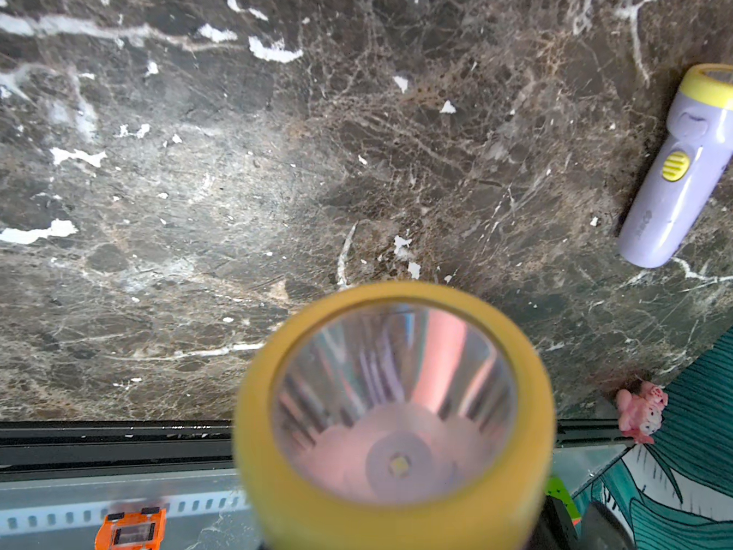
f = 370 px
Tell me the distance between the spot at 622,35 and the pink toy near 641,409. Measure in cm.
Estimated: 40.3 centimetres.
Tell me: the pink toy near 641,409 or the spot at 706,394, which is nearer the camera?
The pink toy near 641,409, it seems.
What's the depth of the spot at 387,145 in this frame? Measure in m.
Approximately 0.190 metres.
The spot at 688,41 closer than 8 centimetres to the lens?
No
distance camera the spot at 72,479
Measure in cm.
Maybe 29.6 centimetres.
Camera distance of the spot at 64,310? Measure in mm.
The spot at 64,310 sits about 213 millimetres away.
